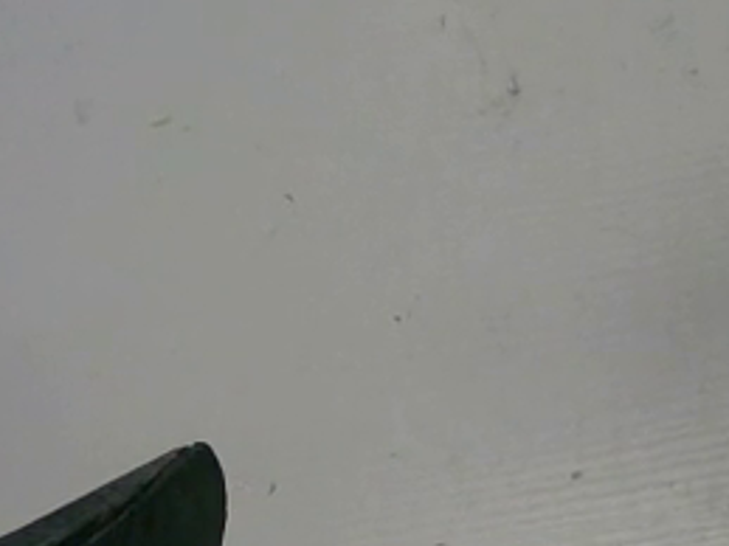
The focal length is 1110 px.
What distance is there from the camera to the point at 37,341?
0.47 metres

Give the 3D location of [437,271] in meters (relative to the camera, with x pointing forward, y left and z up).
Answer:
(0.403, -0.027, 0.000)

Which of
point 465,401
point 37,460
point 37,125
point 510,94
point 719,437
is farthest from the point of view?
point 37,125

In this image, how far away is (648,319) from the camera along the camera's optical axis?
0.36 m

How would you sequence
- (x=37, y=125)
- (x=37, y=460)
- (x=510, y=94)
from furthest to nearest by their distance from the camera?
(x=37, y=125)
(x=37, y=460)
(x=510, y=94)

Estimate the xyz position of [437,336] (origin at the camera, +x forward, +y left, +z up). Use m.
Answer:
(0.395, -0.027, -0.023)

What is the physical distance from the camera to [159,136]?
47.6 centimetres

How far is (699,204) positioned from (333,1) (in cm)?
17.7

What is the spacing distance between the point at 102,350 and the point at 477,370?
157 mm

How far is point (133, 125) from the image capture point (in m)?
0.48

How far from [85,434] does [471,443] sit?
158mm

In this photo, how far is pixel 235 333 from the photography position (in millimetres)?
432

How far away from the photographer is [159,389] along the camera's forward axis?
43.9cm

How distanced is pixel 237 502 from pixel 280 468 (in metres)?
0.02

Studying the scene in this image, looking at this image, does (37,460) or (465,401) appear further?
(37,460)

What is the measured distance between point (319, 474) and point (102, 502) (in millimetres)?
280

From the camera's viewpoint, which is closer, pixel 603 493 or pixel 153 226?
pixel 603 493

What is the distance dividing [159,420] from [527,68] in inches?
7.53

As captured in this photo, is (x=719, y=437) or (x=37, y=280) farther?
(x=37, y=280)

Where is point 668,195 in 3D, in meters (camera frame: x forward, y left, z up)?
(0.373, -0.105, 0.027)

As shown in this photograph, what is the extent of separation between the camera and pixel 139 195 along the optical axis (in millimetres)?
471

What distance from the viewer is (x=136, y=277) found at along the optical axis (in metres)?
0.46

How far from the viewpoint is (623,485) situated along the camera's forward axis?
35.0cm
